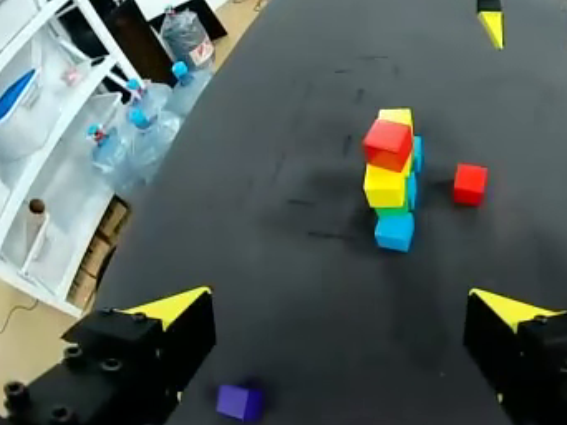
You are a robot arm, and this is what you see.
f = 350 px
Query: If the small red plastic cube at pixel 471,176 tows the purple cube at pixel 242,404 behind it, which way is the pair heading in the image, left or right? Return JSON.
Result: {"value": "right"}
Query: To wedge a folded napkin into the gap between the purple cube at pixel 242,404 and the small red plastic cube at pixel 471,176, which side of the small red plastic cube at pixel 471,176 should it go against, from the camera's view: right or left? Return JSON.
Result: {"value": "left"}
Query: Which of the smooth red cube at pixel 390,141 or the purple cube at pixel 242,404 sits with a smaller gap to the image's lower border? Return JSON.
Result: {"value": "the purple cube"}
